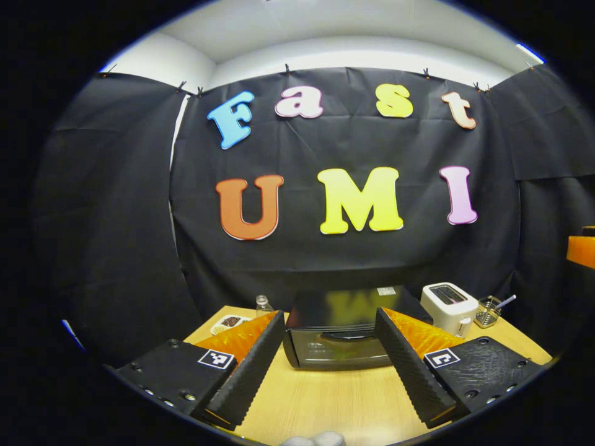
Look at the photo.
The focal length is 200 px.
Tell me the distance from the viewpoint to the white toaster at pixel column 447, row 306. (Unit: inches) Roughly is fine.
13 in
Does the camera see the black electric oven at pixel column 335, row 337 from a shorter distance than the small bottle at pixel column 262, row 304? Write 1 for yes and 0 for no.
1
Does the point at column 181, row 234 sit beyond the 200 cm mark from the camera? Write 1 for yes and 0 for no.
0
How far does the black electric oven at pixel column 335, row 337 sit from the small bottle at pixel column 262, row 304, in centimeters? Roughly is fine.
22 cm
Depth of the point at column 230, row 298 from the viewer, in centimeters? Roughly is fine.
82 cm
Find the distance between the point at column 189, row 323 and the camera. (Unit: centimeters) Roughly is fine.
75 cm
